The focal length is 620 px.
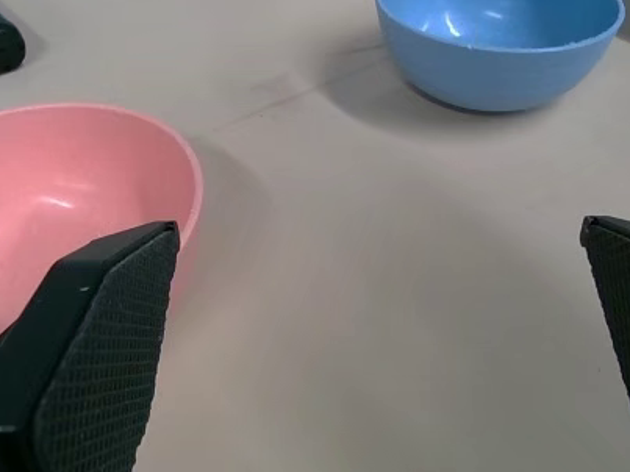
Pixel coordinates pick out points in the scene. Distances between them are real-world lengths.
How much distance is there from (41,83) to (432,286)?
30.9 cm

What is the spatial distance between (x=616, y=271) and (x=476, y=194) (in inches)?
8.78

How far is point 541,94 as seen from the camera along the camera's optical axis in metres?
0.320

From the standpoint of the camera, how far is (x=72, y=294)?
0.234 ft

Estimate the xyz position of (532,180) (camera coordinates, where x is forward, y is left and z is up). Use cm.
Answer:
(31.6, -11.3, 2.9)

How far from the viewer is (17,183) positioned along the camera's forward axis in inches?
11.05

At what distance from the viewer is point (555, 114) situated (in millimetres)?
359

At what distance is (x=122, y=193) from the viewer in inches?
11.03

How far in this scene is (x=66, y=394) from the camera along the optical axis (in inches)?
2.51

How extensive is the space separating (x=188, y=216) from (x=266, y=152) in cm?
12.0

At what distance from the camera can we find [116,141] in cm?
27.7

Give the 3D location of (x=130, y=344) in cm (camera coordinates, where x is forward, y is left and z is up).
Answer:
(8.0, 2.3, -1.4)

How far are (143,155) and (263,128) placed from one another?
4.13 inches

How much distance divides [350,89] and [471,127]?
8.1 cm

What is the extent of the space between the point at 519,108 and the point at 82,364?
0.312 m

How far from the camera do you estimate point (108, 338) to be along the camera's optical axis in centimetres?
7.3

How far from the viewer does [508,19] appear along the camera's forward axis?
38.3 centimetres

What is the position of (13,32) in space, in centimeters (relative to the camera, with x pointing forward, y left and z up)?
(41.4, 20.5, 13.9)
